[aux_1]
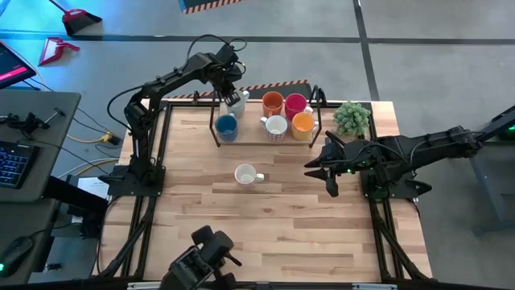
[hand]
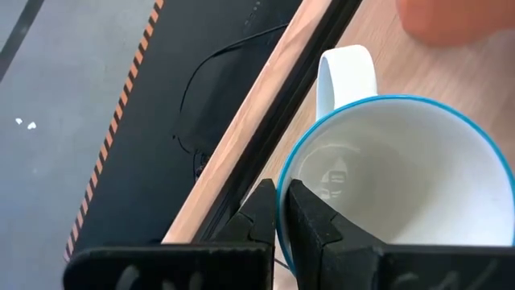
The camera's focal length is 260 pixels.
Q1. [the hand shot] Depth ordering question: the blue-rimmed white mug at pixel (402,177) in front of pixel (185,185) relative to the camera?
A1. yes

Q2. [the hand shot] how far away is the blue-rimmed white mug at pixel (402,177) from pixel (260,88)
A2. around 5.9 inches

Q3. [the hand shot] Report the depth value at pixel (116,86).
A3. around 44.5 inches

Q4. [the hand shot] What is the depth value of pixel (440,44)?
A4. around 7.4 inches

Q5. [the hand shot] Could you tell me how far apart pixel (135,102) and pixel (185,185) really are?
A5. around 16.2 inches

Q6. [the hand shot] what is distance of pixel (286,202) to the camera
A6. around 3.6 inches

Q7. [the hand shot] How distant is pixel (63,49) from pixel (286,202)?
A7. around 57.8 inches

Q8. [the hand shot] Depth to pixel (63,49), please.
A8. around 45.8 inches

